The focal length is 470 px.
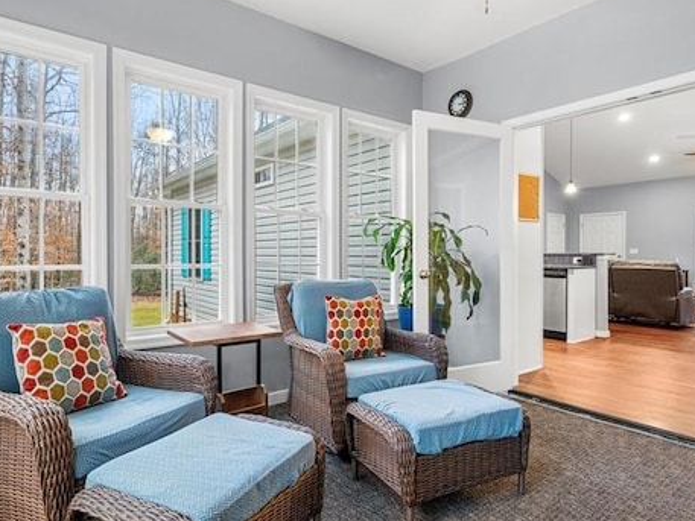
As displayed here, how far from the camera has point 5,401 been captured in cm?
162

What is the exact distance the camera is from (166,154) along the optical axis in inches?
121

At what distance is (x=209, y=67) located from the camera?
3.11 metres

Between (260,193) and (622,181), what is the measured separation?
30.8ft

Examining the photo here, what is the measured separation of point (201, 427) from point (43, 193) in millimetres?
1738

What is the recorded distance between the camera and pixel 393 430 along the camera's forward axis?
1902 millimetres

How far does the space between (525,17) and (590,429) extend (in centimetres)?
289

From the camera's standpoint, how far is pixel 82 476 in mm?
1598

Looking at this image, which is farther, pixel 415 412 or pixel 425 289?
pixel 425 289

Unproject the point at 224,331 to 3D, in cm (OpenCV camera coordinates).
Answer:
(-72, 42, 275)

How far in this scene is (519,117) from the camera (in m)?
3.65

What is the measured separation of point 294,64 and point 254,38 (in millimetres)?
339

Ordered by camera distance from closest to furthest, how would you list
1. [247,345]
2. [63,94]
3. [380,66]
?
[63,94]
[247,345]
[380,66]

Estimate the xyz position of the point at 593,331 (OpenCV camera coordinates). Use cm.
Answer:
(324, 94, 612)

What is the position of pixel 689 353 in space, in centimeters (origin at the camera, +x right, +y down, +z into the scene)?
(368, 100, 501)

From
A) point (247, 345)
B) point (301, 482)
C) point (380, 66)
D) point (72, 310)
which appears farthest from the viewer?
point (380, 66)

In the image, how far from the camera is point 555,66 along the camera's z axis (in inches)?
135

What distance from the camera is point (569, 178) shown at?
10.1 meters

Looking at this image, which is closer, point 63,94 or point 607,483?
point 607,483

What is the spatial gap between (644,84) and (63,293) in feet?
11.7

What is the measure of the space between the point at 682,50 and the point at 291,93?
8.31 ft

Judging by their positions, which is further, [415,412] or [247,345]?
[247,345]

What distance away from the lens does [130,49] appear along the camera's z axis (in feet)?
9.19
